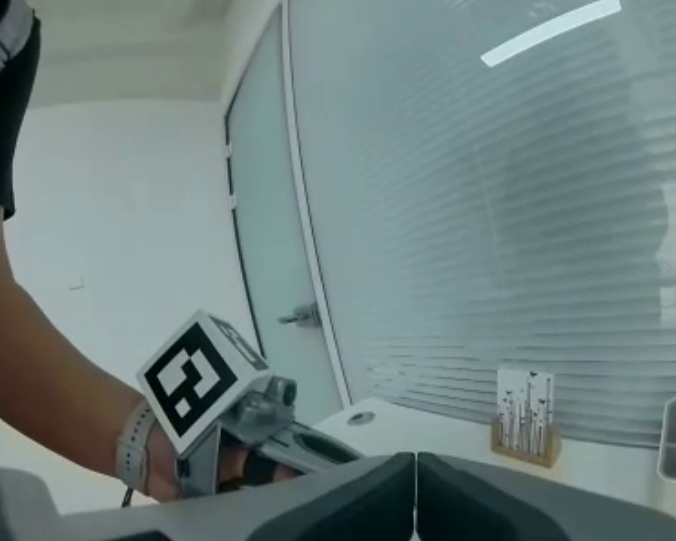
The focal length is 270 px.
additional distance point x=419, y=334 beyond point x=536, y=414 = 27 centimetres
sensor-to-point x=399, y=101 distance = 53 centimetres
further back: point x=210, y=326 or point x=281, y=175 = point x=281, y=175
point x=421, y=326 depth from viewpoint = 54 centimetres
